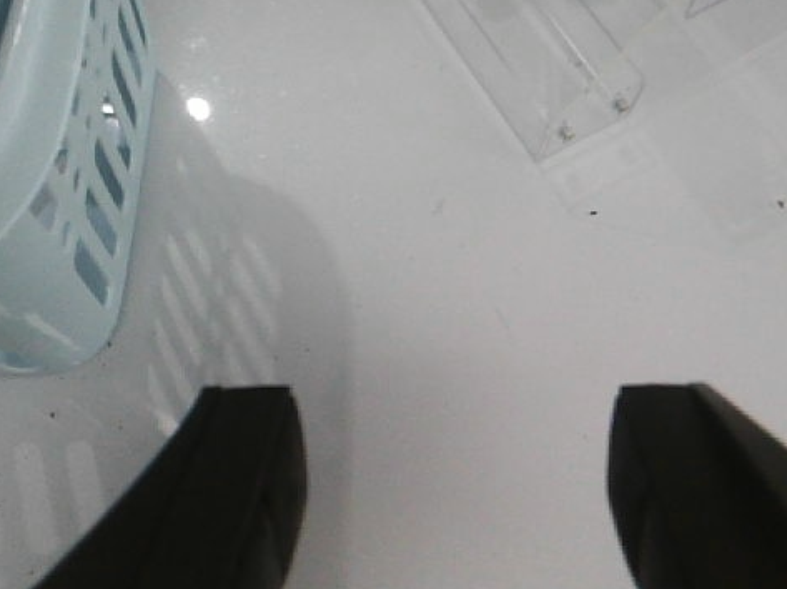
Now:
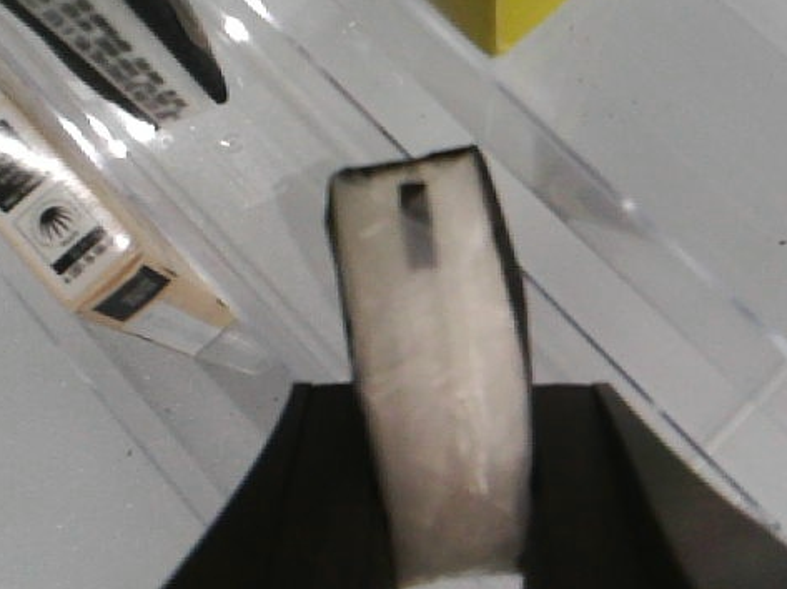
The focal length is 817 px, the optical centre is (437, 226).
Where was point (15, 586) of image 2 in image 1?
[294, 25]
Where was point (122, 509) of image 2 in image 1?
[369, 3]
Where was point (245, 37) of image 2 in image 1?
out of view
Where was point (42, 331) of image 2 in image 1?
out of view
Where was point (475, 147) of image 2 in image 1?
moved
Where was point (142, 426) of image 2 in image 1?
out of view
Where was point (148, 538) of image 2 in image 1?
[383, 20]
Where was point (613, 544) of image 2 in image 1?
on the gripper
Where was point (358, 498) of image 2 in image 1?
on the gripper
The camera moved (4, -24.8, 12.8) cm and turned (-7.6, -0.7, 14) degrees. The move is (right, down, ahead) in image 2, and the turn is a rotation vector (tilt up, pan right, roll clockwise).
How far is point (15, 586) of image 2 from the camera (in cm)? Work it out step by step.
In image 1: (294, 25)
Lens distortion: small
With the camera's turn undone = (294, 25) rotated by (7.6, 0.7, -14) degrees = (239, -51)
Disparity in y = -51 − 586 = -637 px
Pixels from centre = -51 − 226 = -277 px
Depth = (focal length × move down − pixels from centre × move ahead) ÷ disparity = (817 × (-24.8) − (-277) × 12.8) ÷ (-637) = (-20261.6 − (-3545.6)) ÷ (-637) = -16716 ÷ (-637) = 26.2 cm
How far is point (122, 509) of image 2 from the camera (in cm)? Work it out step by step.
In image 1: (369, 3)
Lens distortion: small
With the camera's turn undone = (369, 3) rotated by (7.6, 0.7, -14) degrees = (308, -94)
Disparity in y = -94 − 509 = -603 px
Pixels from centre = -94 − 226 = -320 px
Depth = (focal length × move down − pixels from centre × move ahead) ÷ disparity = (817 × (-24.8) − (-320) × 12.8) ÷ (-603) = (-20261.6 − (-4096)) ÷ (-603) = -16165.6 ÷ (-603) = 26.8 cm
